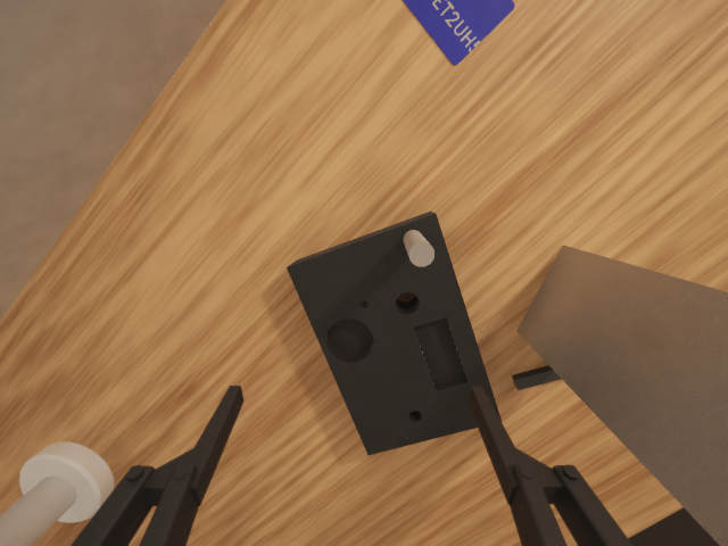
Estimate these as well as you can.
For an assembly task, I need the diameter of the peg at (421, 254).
approximately 1.4 centimeters
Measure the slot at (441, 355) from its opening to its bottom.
approximately 0.8 centimeters
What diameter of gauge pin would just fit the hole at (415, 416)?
approximately 1.1 centimeters
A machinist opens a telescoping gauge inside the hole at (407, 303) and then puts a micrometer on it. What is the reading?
approximately 1.8 centimeters
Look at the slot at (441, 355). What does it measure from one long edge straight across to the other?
approximately 2.7 centimeters
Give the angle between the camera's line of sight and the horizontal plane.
approximately 75°
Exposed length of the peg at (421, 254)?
approximately 6.0 centimeters
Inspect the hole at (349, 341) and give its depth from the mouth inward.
approximately 1.1 centimeters
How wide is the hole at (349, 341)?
approximately 3.9 centimeters
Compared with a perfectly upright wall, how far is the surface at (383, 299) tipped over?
approximately 90°
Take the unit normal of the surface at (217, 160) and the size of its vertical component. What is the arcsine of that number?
approximately 90°
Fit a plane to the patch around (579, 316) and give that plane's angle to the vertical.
approximately 0°
